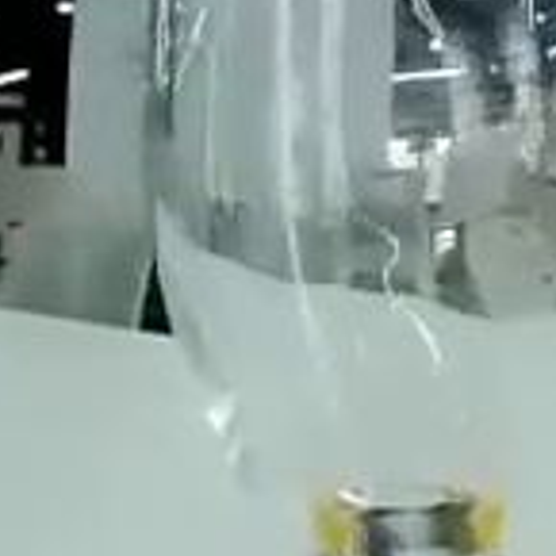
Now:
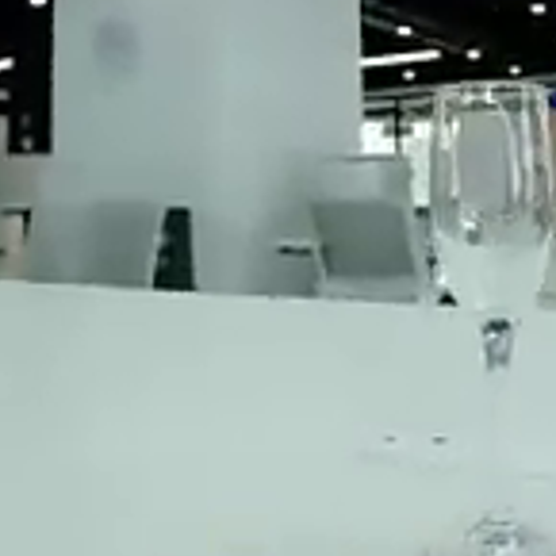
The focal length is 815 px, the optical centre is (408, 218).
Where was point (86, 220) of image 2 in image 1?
[93, 237]
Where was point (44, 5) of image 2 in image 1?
[68, 13]
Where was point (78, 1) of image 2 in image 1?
[98, 11]
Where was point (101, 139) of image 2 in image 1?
[115, 154]
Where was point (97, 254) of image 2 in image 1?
[101, 274]
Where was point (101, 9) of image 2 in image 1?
[121, 20]
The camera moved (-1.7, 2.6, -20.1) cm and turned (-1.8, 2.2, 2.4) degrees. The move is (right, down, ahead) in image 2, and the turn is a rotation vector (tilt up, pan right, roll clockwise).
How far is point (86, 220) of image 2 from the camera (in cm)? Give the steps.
Match in image 1: (93, 237)
Lens distortion: too large to triangulate
Estimated depth ≈ 261.4 cm
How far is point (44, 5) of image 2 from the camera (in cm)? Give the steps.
Match in image 1: (68, 13)
Lens distortion: too large to triangulate
Estimated depth ≈ 444.7 cm
